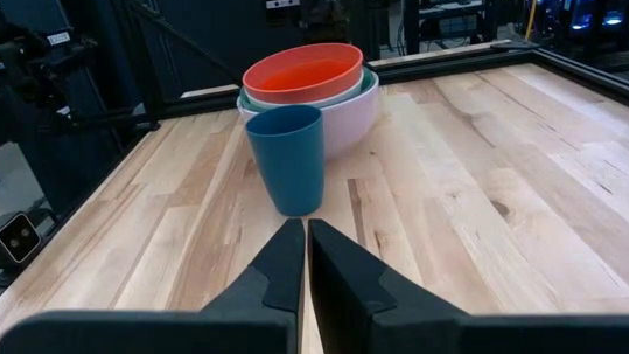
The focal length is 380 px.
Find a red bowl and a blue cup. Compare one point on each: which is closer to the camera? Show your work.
Red bowl: at (308, 71), depth ≈ 53.0 cm
Blue cup: at (287, 153), depth ≈ 35.5 cm
Depths: 35.5 < 53.0
Closer: blue cup
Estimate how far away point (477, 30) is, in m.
2.493
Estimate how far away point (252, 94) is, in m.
0.440
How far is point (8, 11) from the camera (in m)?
1.536
